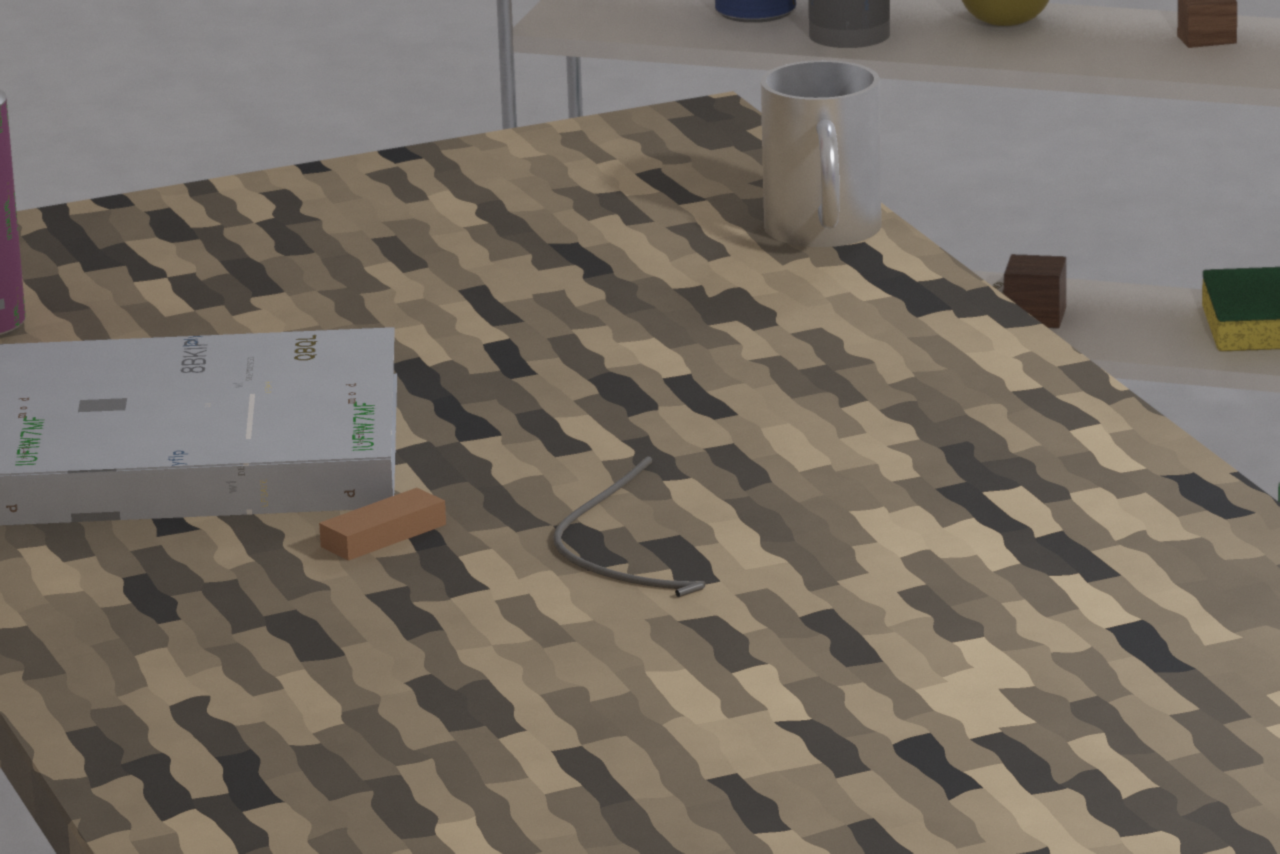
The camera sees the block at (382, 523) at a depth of 2.41 metres.
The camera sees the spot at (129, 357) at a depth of 2.58 metres.
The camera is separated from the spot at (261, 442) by 2.47 metres.
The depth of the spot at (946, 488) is 2.46 metres.
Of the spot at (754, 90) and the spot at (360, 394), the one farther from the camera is the spot at (754, 90).
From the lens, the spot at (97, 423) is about 2.50 metres away.
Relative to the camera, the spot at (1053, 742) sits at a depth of 2.20 metres.
